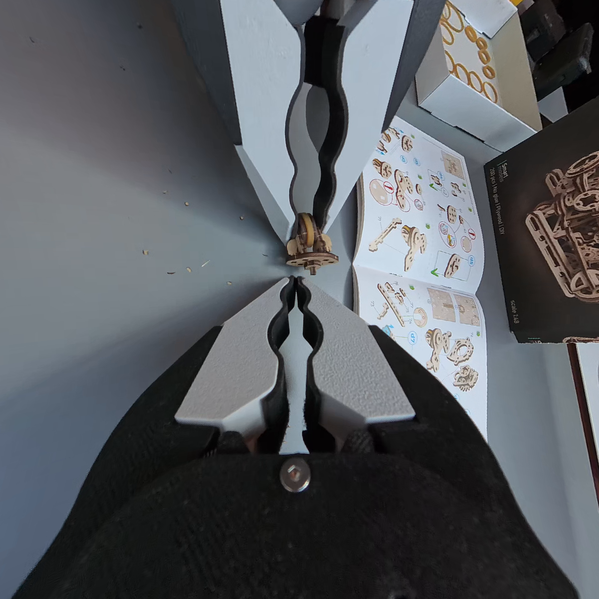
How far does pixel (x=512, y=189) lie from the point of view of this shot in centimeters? 25.8
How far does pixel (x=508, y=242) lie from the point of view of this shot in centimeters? 25.9
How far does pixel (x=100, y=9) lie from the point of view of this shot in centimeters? 13.3
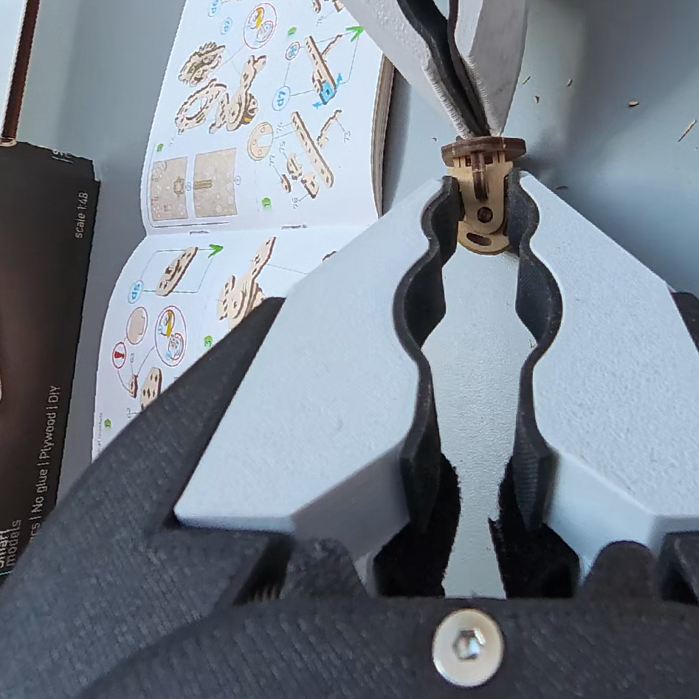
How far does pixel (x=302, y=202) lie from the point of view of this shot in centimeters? 21.3
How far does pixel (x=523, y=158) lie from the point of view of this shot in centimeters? 15.4
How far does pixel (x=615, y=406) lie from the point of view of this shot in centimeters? 7.3
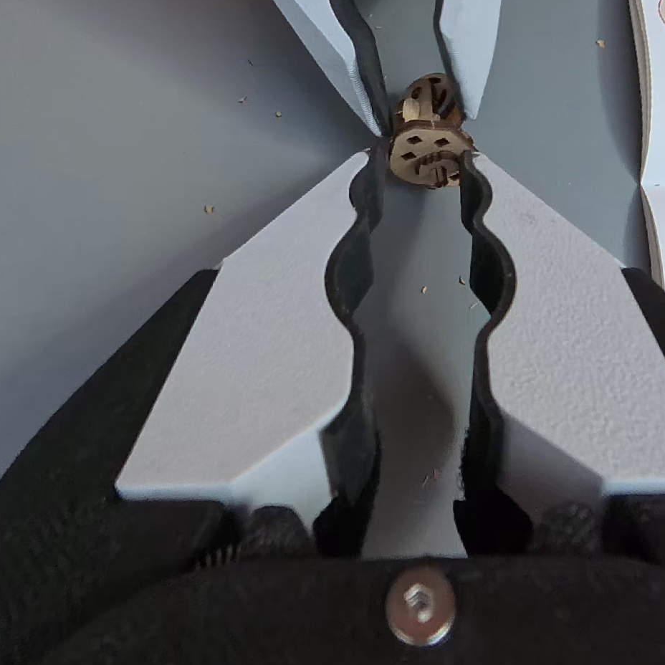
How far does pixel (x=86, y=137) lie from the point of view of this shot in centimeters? 16.7
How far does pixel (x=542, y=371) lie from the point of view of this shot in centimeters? 7.6
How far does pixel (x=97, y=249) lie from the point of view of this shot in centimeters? 16.2
